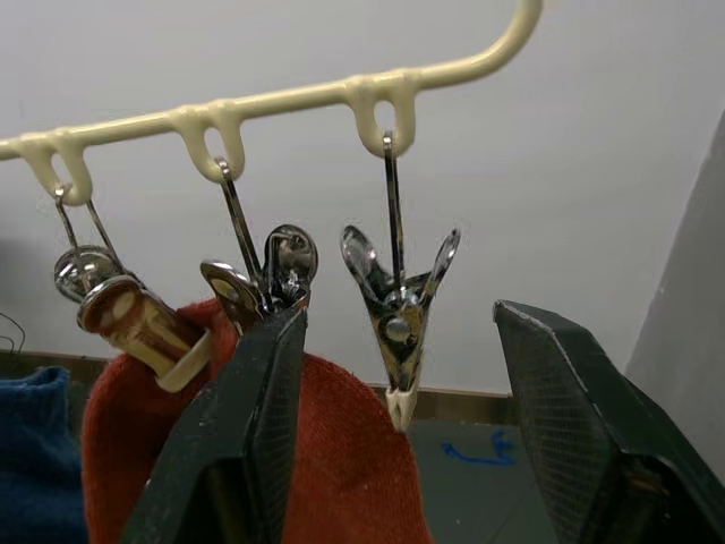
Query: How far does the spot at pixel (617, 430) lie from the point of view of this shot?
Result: about 6.2 cm
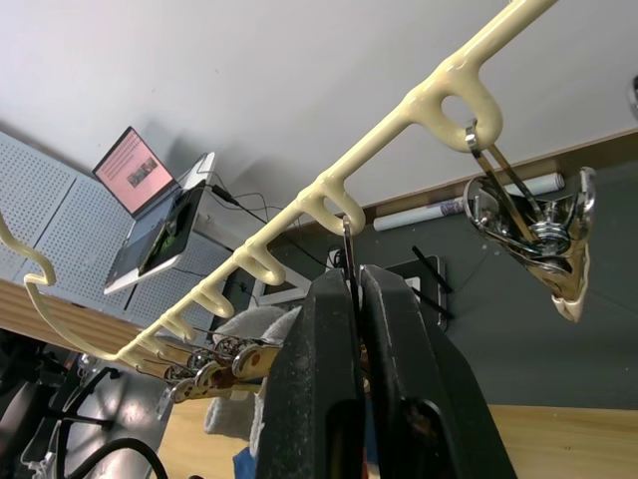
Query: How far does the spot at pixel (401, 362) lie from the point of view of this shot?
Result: about 6.3 cm
